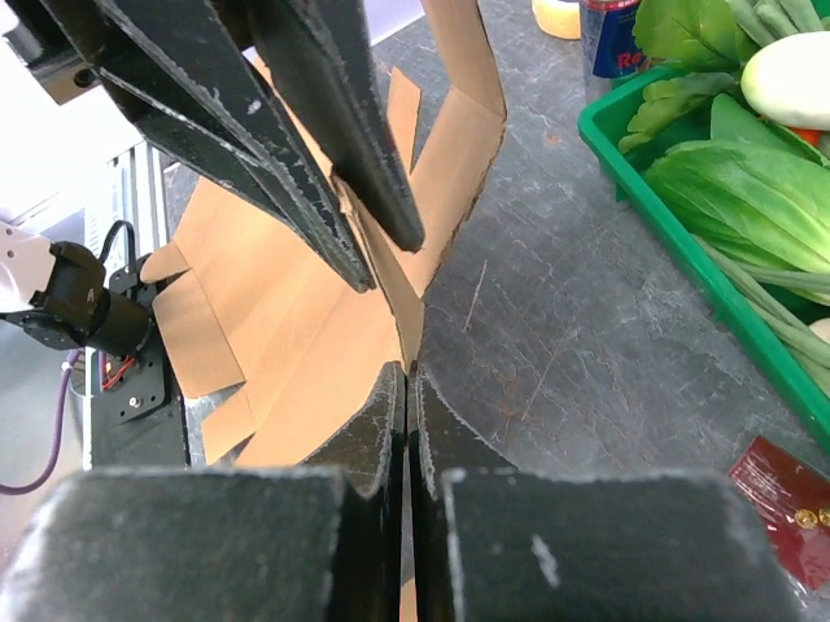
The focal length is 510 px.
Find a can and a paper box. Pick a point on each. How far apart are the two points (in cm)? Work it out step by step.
Can: at (612, 57), depth ≈ 38.0 cm
Paper box: at (257, 316), depth ≈ 50.6 cm
Difference in the image plane ≈ 36.5 cm
Depth difference = 50.6 − 38.0 = 12.6 cm
Straight-line distance = √(difference in the image plane² + depth difference²) = √(36.5² + 12.6²) = 38.6 cm
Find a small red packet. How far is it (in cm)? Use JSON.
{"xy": [787, 493], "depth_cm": 31.0}
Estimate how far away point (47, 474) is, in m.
0.54
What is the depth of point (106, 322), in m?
0.50
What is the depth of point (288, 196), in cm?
12.7
